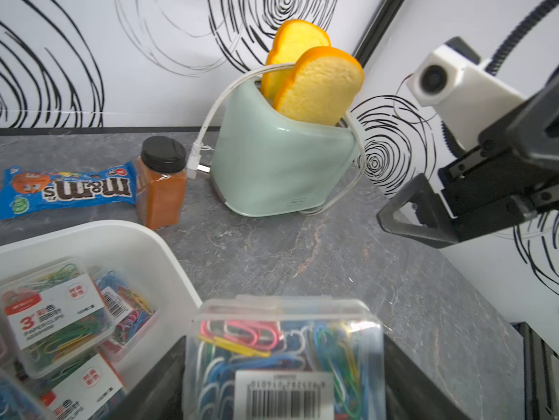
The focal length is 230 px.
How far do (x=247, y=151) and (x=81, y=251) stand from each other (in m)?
0.196

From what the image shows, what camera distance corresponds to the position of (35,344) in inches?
6.29

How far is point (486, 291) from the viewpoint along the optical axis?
58.2cm

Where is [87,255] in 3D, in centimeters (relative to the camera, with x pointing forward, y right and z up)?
(21.6, -17.7, -3.9)

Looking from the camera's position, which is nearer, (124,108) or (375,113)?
(124,108)

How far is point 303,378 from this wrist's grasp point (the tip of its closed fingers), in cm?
2.2

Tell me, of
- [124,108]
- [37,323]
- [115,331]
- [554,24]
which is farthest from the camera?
[554,24]

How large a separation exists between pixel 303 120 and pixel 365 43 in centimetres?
51.6

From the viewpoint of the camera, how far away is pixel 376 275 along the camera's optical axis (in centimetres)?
43.0

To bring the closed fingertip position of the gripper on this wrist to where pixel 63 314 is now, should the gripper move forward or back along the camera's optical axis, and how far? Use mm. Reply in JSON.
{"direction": "forward", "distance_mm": 79}

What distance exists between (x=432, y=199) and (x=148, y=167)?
0.910ft

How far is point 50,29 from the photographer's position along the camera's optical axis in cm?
29.9

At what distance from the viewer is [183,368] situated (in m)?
0.073

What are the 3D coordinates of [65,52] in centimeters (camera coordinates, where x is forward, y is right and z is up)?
(32.0, -28.8, 19.8)

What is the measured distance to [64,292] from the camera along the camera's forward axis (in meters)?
0.182

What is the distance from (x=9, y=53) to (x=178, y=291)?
0.350 meters

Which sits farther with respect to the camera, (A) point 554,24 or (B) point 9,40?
(A) point 554,24

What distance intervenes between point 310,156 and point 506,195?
208 mm

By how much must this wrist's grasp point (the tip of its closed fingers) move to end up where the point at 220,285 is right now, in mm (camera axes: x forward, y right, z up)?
(202, -75, -37)

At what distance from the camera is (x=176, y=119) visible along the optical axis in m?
0.480

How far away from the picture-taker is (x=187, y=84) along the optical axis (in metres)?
0.451

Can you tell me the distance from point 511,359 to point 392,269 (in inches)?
10.84

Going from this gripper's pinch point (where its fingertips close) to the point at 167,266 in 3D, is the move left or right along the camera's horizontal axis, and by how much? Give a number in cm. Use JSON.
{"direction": "left", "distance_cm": 10.8}

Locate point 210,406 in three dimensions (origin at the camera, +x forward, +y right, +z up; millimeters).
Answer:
(70, -21, -55)

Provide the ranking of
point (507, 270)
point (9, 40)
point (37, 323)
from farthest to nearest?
point (507, 270) > point (9, 40) > point (37, 323)

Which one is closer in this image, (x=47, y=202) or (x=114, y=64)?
(x=47, y=202)

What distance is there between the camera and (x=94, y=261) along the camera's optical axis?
0.736ft
